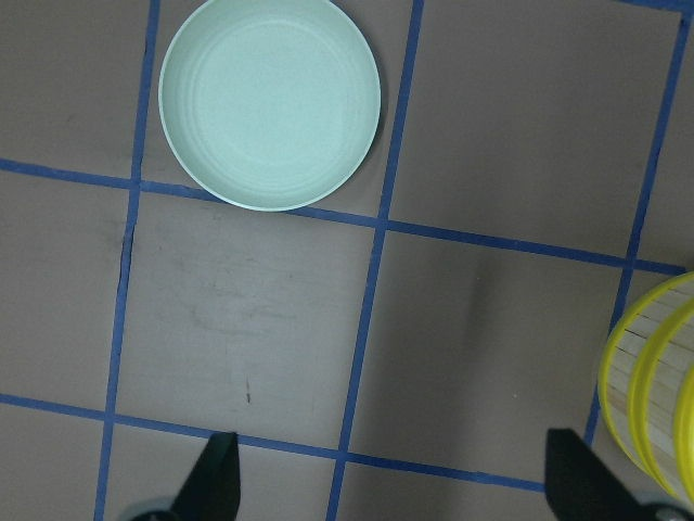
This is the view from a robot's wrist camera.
Query: What's the lateral misalignment of the plate at (271, 87) relative to the jaws in cm?
Result: 8.6 to the left
Query: How far does the hand have to reach forward to get level with the plate at (271, 87) in cm? Leave out the unit.
Result: 33.2
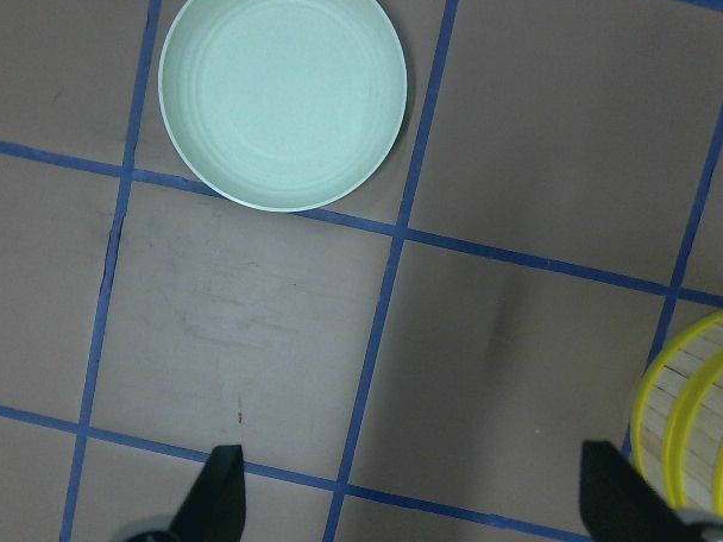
Query: What's the lateral misalignment of the plate at (284, 77) relative to the jaws in cm?
Result: 8.1 to the left
Query: How far does the hand have to reach forward to get level with the plate at (284, 77) in cm? Leave out the unit.
Result: 32.2
